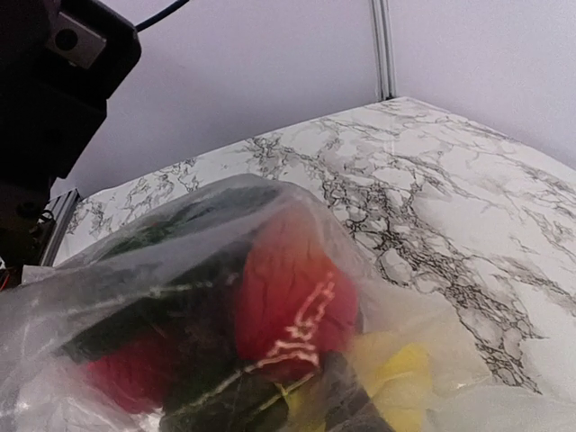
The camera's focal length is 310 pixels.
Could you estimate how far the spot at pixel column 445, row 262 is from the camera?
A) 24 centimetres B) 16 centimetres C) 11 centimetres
A
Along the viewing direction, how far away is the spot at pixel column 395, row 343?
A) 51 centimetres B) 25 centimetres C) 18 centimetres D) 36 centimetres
C
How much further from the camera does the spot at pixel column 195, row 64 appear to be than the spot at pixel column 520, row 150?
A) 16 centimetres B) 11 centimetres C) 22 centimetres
A
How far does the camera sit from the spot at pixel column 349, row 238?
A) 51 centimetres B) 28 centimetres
B
